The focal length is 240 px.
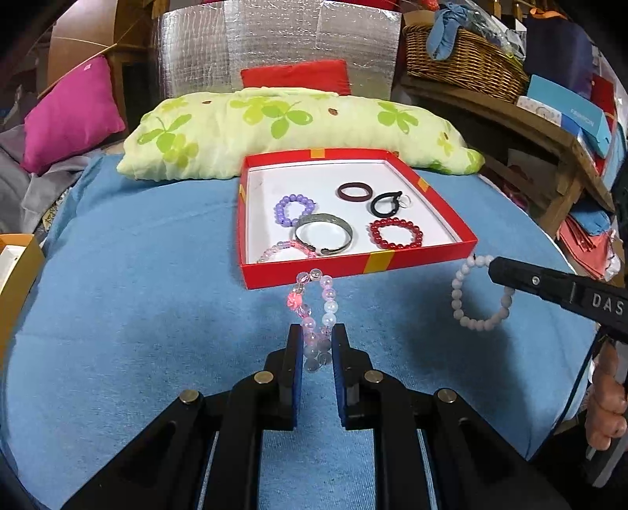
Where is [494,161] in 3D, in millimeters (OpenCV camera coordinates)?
(681, -408, 648)

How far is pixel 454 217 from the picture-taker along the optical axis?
273mm

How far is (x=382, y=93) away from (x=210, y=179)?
0.867 meters

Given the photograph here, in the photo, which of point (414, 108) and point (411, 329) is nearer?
point (411, 329)

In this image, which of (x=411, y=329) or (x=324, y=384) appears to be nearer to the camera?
(x=324, y=384)

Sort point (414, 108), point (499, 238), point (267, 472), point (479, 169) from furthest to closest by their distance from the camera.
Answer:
point (479, 169)
point (414, 108)
point (499, 238)
point (267, 472)

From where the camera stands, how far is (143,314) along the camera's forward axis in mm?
184

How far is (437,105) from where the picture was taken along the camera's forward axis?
0.833m

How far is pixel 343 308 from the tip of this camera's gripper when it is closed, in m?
0.076

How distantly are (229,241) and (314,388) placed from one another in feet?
0.598

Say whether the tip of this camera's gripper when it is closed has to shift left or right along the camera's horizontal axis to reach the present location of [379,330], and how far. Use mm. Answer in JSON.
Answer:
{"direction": "right", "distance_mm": 54}

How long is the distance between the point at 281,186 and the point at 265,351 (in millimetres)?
253

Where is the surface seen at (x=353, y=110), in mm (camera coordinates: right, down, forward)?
(75, -298, 377)

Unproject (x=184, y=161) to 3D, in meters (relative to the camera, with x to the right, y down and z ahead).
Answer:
(-0.218, -0.183, 0.335)

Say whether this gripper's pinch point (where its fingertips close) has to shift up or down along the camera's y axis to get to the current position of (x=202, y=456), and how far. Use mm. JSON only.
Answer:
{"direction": "down", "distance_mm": 23}

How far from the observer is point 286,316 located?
0.196 meters

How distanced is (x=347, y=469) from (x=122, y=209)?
473 millimetres

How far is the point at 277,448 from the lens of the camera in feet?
0.408

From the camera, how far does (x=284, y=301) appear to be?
206 mm

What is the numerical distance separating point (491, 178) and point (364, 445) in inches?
41.32

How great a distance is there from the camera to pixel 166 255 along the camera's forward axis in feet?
0.786

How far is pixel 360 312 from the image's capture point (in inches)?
7.88

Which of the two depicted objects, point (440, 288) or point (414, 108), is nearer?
point (440, 288)

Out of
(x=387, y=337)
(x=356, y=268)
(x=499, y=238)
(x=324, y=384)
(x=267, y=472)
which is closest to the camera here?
(x=267, y=472)

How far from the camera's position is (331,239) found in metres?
0.262

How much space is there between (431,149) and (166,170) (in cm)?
51.3

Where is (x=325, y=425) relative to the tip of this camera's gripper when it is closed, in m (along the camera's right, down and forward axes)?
(0.008, 0.070, 0.006)
